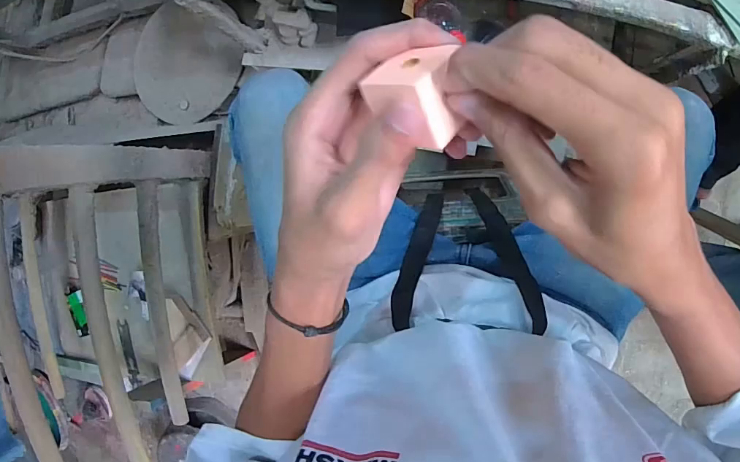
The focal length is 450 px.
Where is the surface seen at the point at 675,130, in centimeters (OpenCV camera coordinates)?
(9.6, -3.6, 11.9)

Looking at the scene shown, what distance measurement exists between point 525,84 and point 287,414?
0.25 metres

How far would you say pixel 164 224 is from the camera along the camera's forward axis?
72.0cm

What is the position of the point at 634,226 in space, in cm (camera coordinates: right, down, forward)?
(8.8, -0.3, 13.3)

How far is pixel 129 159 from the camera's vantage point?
52.0 cm

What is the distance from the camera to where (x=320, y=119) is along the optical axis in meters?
0.18

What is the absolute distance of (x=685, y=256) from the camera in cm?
15.2

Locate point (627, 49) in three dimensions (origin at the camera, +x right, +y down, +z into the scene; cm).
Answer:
(42.3, -33.4, 64.7)

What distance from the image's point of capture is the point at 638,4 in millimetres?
383

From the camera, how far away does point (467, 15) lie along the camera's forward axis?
67.7cm

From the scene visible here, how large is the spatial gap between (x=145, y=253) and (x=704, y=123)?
0.75 meters

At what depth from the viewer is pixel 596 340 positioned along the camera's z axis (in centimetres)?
39.8

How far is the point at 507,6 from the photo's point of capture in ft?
2.24

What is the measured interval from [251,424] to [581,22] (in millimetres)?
761

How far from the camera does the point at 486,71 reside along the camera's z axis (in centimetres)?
13.3
